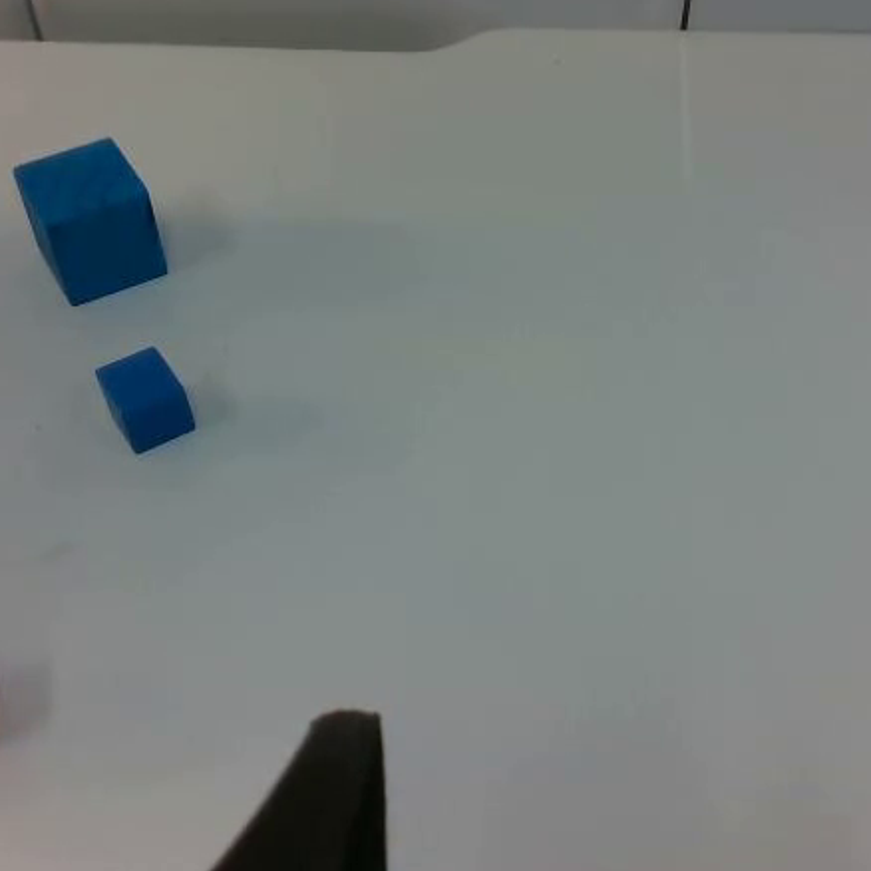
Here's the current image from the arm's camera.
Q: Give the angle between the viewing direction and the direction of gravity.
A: 42 degrees
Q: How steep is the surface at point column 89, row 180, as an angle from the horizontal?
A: 1 degree
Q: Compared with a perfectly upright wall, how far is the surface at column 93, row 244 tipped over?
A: 7 degrees
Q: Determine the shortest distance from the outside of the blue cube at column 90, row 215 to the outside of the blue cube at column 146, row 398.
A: 70 millimeters
